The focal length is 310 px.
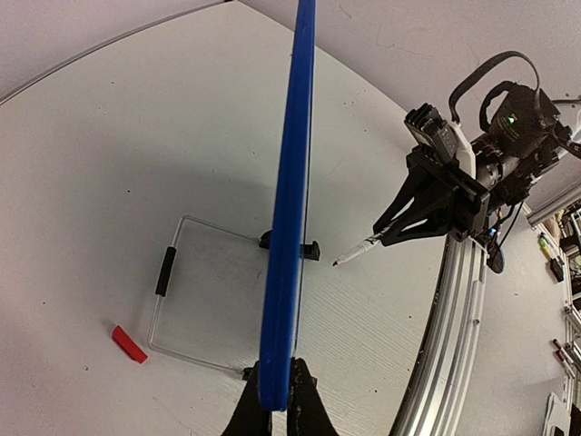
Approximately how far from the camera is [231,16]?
0.629 meters

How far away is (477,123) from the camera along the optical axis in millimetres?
641

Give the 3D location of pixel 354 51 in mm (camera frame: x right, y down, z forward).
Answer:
(177, -398, 680)

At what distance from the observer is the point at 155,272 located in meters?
0.306

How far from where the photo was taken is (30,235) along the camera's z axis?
0.264 metres

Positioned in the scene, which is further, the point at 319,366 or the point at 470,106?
the point at 470,106

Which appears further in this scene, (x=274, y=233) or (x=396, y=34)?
(x=396, y=34)

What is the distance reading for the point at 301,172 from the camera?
0.214 feet

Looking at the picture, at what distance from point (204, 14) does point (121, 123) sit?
40.2 cm

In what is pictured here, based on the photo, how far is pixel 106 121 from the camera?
370 millimetres

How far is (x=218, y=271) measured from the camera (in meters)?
0.333

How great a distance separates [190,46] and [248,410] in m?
0.603

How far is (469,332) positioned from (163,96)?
60.7cm

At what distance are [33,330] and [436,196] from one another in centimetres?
41.5

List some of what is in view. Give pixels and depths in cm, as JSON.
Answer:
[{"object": "black grip", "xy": [165, 271], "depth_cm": 30.3}, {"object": "red marker cap", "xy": [128, 344], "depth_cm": 25.2}]

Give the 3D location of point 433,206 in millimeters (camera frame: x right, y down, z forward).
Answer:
(141, -6, 266)

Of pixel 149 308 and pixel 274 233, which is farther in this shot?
pixel 149 308

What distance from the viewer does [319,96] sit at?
571mm
